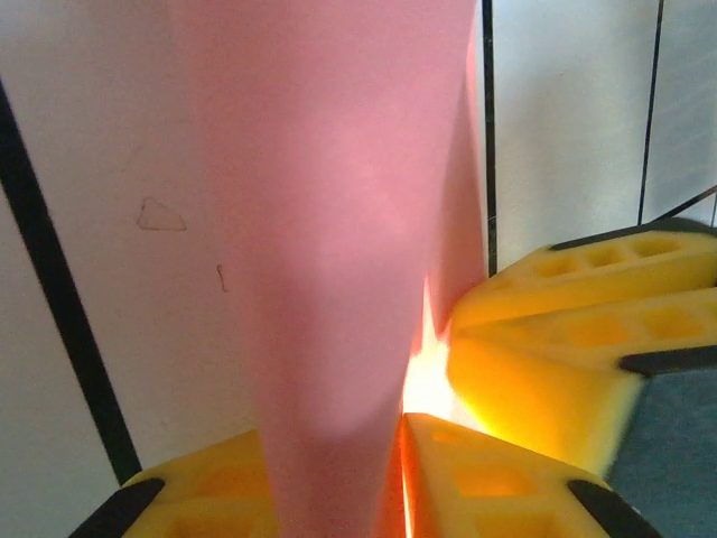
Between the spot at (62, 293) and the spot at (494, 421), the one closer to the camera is the spot at (62, 293).
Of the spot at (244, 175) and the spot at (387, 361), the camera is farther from the spot at (387, 361).
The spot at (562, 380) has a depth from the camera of eight centimetres.
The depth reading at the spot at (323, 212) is eight centimetres.
